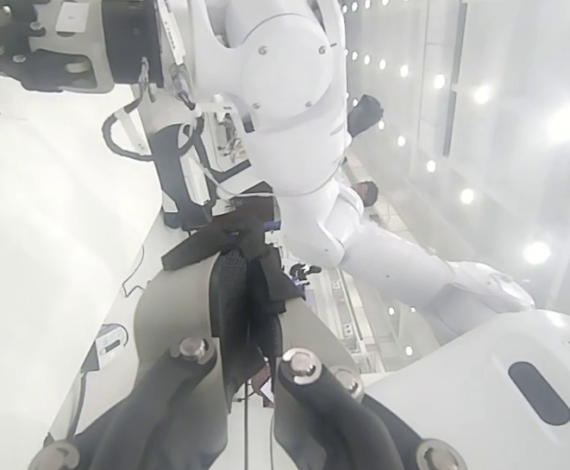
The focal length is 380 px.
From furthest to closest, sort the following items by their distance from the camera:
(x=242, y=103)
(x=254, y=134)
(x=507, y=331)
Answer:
(x=507, y=331) → (x=254, y=134) → (x=242, y=103)

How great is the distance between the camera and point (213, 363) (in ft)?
0.29

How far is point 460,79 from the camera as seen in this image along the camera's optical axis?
18.389 ft

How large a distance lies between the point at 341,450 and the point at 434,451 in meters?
0.02

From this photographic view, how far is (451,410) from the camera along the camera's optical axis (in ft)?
1.28

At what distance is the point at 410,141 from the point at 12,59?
22.176 feet

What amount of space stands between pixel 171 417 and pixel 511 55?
5855 mm

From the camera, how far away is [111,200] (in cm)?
57.5

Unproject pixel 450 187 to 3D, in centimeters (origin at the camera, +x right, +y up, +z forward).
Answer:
(239.8, 64.3, 597.1)

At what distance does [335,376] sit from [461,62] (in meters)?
6.33

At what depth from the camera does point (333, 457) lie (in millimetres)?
73

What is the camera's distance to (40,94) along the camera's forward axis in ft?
1.45

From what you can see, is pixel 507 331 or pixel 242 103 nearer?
pixel 242 103

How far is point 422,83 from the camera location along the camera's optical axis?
6.17 meters

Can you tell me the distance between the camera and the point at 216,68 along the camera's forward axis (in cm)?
29.2

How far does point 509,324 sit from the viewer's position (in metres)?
0.44

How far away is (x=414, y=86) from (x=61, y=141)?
6608 mm

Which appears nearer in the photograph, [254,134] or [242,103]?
[242,103]

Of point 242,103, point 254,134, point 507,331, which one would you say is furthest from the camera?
point 507,331

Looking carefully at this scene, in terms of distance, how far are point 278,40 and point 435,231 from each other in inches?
239.73

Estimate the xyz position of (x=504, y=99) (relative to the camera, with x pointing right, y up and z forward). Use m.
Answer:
(2.615, 1.583, 5.040)

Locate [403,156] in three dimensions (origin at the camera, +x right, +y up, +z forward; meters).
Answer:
(1.885, 1.224, 6.606)
